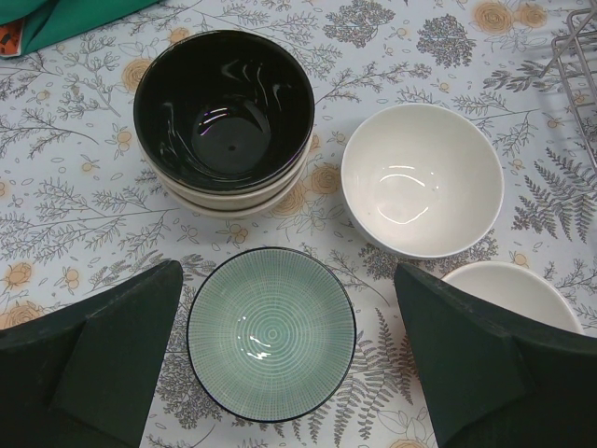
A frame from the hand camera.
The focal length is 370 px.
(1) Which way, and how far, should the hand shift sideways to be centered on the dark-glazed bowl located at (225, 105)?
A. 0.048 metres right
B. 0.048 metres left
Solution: B.
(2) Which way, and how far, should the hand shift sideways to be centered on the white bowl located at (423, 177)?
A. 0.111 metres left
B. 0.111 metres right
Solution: B.
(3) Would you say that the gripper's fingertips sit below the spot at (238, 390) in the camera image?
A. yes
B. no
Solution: B.
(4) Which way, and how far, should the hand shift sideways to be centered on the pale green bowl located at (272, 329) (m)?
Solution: 0.013 metres left
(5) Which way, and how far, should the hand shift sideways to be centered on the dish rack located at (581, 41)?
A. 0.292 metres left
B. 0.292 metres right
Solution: B.
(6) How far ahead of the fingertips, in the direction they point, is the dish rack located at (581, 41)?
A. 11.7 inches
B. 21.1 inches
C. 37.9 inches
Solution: A.
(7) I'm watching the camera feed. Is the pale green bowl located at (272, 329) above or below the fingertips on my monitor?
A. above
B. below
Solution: B.
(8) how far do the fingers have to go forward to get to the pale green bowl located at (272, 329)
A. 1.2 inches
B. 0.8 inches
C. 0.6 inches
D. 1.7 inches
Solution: D.
